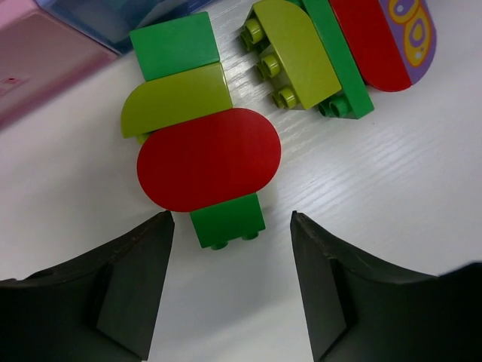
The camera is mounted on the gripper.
Moving straight along its axis, the tool tip reaches the level of the narrow pink bin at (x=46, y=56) after 1.2 cm.
Horizontally, the narrow pink bin is offset from the gripper to the left.
